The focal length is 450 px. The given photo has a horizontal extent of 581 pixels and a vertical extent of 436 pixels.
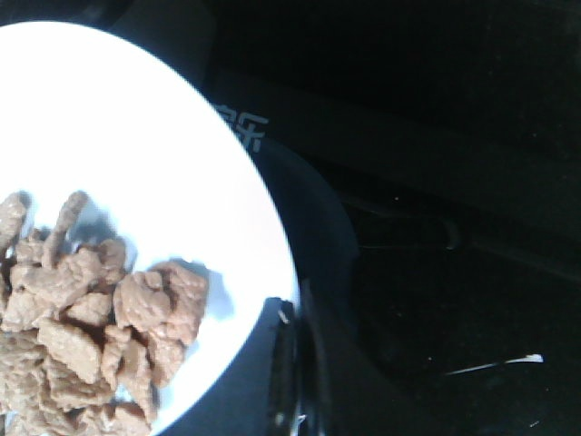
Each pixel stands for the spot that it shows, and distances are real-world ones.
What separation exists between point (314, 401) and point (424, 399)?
0.350 ft

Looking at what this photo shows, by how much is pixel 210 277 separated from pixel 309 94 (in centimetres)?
8.9

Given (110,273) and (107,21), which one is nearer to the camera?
(110,273)

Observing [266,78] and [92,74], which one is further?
[266,78]

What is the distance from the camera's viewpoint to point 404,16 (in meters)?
0.176

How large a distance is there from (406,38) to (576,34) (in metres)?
0.060

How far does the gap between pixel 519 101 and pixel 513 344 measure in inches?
3.46

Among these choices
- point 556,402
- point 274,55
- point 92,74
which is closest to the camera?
point 92,74

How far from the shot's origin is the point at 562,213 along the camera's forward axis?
159mm

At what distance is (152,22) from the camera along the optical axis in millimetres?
202

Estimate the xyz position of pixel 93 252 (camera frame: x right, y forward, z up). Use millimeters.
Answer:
(-62, 143, -14)

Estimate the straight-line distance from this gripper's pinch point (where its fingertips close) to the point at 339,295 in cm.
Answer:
5.2

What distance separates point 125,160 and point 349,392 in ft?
0.338

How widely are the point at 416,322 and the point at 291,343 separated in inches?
3.68

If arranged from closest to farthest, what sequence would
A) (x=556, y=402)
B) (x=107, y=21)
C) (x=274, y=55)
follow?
(x=556, y=402), (x=274, y=55), (x=107, y=21)

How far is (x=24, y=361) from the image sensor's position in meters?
0.148

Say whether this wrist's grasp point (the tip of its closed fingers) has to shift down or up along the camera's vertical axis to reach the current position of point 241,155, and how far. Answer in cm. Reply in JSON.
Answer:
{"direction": "up", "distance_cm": 4.5}

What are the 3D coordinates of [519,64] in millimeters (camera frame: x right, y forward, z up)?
(86, 166, 53)

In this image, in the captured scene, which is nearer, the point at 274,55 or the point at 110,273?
the point at 110,273

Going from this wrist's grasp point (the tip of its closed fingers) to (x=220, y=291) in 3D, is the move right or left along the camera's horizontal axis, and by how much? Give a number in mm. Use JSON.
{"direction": "left", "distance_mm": 23}

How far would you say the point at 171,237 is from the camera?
0.454 ft

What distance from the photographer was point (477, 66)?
0.169m

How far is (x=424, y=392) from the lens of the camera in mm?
167

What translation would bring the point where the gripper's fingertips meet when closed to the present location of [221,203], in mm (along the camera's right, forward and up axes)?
(-22, 8, 33)

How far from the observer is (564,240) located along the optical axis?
159 millimetres

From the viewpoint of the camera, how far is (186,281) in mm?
135

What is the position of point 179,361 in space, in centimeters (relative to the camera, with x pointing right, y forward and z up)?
(-3.3, 13.9, -4.7)
